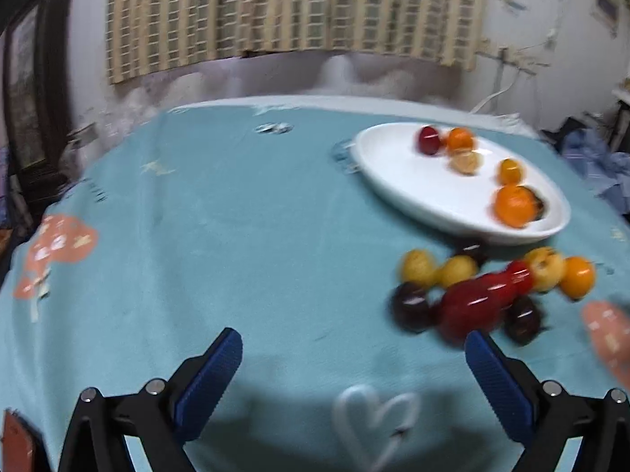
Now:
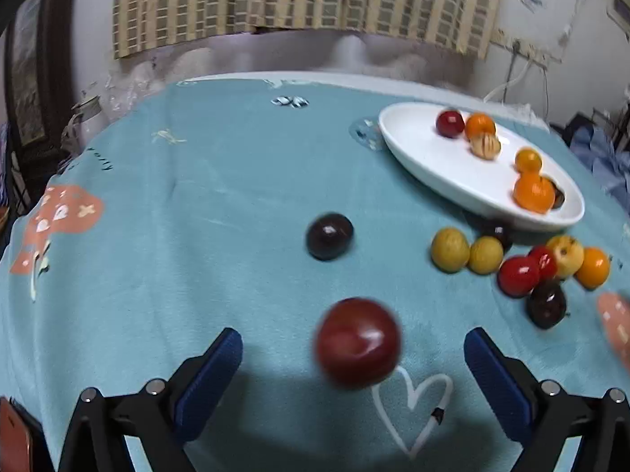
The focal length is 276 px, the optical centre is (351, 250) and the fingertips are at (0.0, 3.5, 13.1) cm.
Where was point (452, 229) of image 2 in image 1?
[420, 251]
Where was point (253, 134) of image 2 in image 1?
[237, 163]
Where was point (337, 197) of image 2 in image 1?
[311, 222]
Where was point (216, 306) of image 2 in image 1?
[195, 331]
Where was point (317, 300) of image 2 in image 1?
[287, 324]
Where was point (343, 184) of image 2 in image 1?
[318, 208]
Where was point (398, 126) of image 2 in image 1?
[375, 147]
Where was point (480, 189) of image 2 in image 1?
[454, 208]
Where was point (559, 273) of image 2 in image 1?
[538, 286]
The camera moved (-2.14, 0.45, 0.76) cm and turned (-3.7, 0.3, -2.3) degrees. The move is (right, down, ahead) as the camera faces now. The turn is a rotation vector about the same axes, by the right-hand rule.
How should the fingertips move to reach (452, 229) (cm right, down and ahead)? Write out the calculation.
Match in image 1: (420, 251)
Lens distortion: too large to triangulate
Estimated depth ≈ 17.3 cm
Right of the camera ≈ 6.6 cm
Down from the camera ≈ -1.4 cm
Offset = (right, down, depth) - fingertips = (6.6, -1.4, 17.3) - (0.0, 3.5, 13.1) = (6.6, -4.9, 4.2) cm
Between the fingers? no
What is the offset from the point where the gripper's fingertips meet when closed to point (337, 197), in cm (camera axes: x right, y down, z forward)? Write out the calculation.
Match in image 1: (311, 222)
Lens distortion: small
With the camera's turn undone = (311, 222) rotated by (3.7, -0.3, 2.3) degrees = (311, 202)
Shift in x = 311 - 337 = -26 px
Pixels from centre = 311 - 351 = -40 px
Depth = (focal length × move right - pixels from centre × move ahead) / shift = (276 × (-2.14) - (-40) × 0.76) / (-26) = (-590.64 - (-30.4)) / (-26) = -560.24 / (-26) = 21.5 cm
Right of the camera = (x - centre x) × depth / focal length = (337 - 351) × 21.5 / 276 = -1.1 cm
Down from the camera = (y - centre y) × depth / focal length = (197 - 250) × 21.5 / 276 = -4.1 cm
Offset = (right, down, depth) - fingertips = (-1.1, -4.1, 21.5) - (0.0, 3.5, 13.1) = (-1.1, -7.6, 8.4) cm
Between the fingers? no
